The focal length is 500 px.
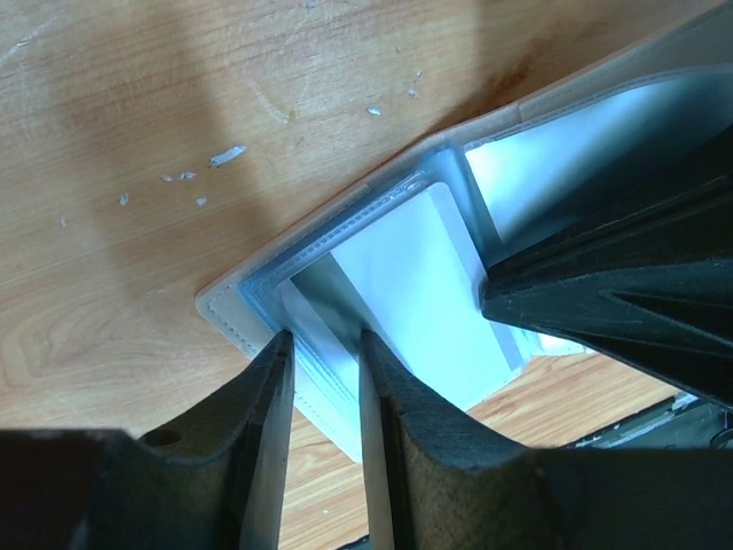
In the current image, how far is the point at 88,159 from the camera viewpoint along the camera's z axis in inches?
4.13

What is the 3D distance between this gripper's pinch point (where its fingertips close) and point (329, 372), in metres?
0.01

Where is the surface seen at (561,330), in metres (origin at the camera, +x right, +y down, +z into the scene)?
(0.056, 0.016, 0.148)

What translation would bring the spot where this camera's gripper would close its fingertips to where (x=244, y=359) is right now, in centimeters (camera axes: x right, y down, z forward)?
(-2.6, 0.8, 0.6)

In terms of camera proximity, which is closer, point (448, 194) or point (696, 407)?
point (448, 194)

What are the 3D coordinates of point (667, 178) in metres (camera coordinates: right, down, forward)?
(0.070, -0.023, 0.120)

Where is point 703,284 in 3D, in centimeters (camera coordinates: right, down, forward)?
(7.3, 0.2, 11.2)

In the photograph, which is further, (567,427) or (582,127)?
(567,427)

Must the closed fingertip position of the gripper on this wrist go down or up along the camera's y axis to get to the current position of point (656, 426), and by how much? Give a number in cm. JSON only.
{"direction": "down", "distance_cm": 6.9}

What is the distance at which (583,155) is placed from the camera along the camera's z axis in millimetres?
138

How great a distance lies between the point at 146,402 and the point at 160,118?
3.49 inches

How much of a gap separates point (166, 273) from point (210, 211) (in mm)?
21

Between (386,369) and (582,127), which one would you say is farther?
(582,127)

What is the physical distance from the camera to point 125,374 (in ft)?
0.46

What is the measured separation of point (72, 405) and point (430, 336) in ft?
0.36

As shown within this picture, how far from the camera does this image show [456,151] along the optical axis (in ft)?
0.43

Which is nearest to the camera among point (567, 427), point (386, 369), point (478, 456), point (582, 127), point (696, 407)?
point (478, 456)

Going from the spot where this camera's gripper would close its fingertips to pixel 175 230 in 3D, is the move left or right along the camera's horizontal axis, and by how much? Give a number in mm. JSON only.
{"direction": "left", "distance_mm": 36}

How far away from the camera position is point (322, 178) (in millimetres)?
130

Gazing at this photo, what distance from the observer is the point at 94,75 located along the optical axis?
3.81 inches

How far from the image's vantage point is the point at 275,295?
0.14 m

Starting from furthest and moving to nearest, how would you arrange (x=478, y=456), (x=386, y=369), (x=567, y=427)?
1. (x=567, y=427)
2. (x=386, y=369)
3. (x=478, y=456)

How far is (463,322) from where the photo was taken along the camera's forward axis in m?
0.16

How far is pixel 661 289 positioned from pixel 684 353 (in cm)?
2.9

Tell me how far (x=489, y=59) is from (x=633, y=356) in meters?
0.09

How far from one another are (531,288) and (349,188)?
5.6 centimetres

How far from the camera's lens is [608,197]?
0.482ft
